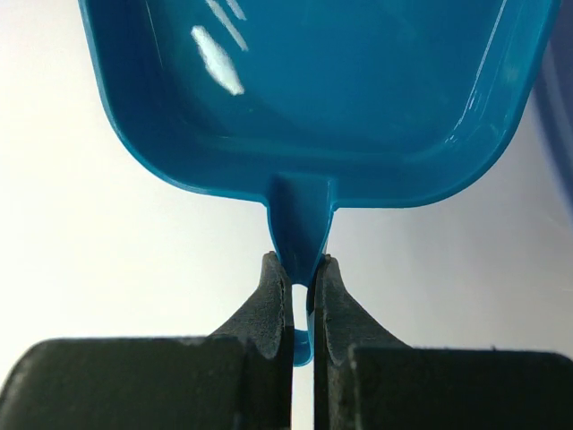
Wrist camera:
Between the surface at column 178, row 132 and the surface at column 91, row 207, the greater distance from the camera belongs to the surface at column 91, row 207.
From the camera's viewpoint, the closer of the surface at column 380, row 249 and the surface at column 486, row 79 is the surface at column 486, row 79.
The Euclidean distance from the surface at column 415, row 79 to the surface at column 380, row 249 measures 12 cm.
